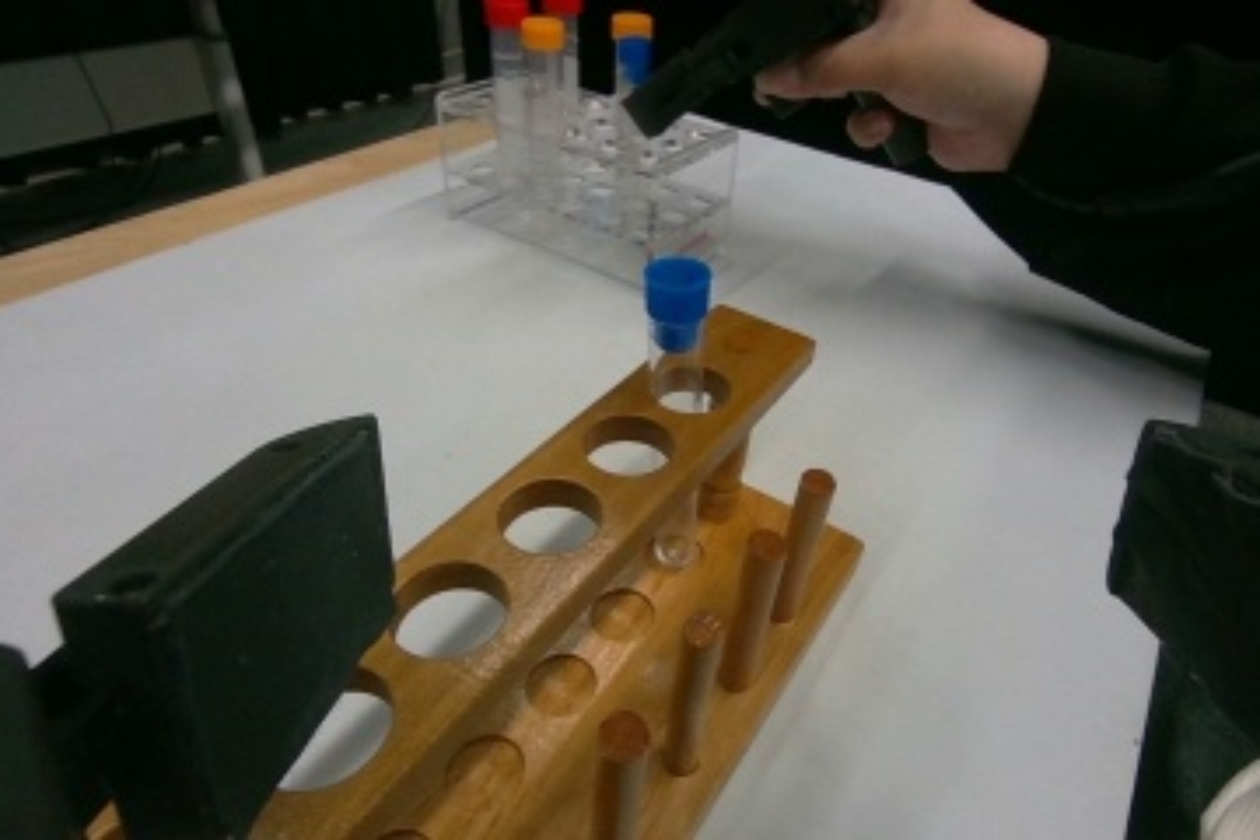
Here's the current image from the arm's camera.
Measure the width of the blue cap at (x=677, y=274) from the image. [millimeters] 14
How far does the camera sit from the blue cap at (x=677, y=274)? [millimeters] 183
